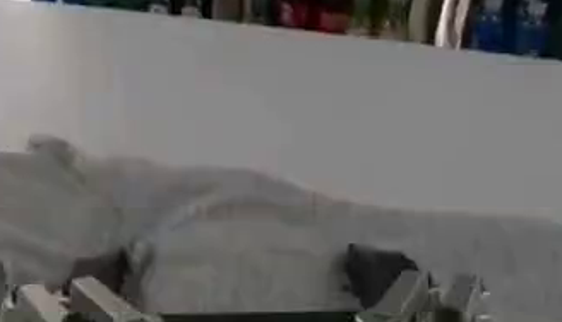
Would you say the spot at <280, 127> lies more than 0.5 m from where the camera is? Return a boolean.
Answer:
False
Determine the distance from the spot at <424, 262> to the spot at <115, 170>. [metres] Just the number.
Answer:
0.150
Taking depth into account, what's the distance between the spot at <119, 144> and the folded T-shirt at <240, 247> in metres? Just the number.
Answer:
0.101
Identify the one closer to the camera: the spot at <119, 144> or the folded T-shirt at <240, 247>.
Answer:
folded T-shirt at <240, 247>
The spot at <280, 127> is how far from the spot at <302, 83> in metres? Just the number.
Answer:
0.055
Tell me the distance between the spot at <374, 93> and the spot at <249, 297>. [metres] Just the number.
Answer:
0.186
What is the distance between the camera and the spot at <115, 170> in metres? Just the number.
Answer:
0.276
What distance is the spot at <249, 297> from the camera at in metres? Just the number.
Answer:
0.225
